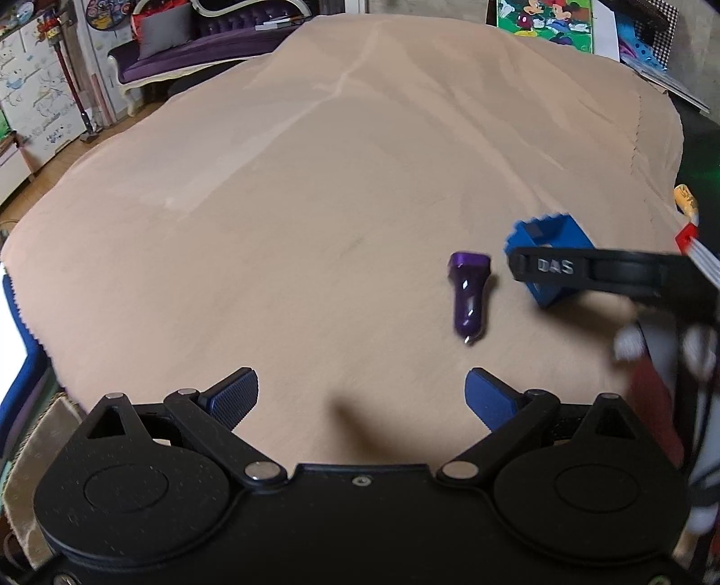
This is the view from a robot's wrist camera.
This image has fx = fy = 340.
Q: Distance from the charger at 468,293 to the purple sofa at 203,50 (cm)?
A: About 186.2 cm apart.
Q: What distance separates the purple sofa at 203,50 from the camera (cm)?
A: 124.5 cm or so.
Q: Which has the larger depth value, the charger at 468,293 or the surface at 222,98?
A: It would be the surface at 222,98.
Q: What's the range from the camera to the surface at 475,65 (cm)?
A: Looks like 44.9 cm.
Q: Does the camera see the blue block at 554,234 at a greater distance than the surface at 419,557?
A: yes
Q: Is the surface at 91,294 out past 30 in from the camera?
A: no
